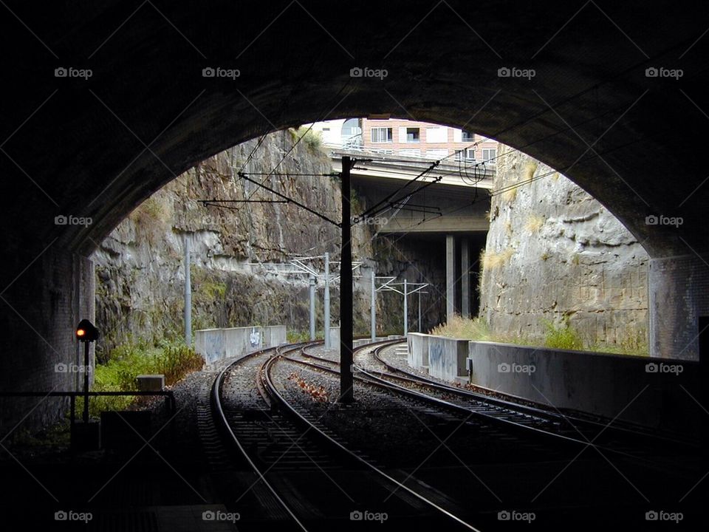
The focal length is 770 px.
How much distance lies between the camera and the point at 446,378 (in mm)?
24266

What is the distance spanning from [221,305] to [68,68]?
123ft

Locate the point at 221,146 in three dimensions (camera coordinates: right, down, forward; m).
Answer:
(-3.19, -2.87, 18.53)

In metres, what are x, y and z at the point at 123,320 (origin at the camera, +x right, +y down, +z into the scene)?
(-8.79, 2.07, 29.30)

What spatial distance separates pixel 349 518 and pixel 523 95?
11.0 m

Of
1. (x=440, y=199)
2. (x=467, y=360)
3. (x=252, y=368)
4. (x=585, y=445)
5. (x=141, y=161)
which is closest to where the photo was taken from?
(x=585, y=445)

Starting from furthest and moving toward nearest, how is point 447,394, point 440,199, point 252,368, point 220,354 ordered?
point 440,199 > point 220,354 > point 252,368 > point 447,394

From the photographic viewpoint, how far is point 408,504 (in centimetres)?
762

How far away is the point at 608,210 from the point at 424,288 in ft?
178

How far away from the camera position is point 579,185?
2006 centimetres

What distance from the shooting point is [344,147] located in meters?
70.8

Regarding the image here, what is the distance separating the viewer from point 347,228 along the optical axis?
18.0 metres

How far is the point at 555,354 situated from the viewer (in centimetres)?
1641

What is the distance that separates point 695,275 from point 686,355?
1.80 m

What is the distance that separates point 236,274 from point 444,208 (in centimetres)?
2030

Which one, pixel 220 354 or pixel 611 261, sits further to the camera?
pixel 220 354

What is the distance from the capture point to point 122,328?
94.9 feet

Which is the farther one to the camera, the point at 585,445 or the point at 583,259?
the point at 583,259

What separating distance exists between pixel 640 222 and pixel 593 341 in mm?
4946

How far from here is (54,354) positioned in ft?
50.2

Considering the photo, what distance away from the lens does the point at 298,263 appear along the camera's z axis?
5094 centimetres

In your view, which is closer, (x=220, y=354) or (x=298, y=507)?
(x=298, y=507)

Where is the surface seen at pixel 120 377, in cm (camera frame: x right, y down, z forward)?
(-654, 313, 2153)
